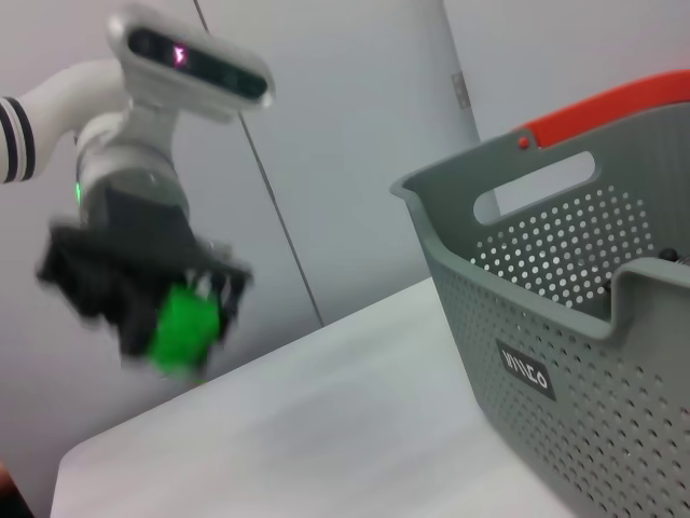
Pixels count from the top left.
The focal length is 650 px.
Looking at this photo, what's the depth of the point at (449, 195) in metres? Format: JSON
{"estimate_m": 0.504}

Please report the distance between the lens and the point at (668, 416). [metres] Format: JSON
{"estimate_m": 0.253}

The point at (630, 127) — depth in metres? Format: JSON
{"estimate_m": 0.527}

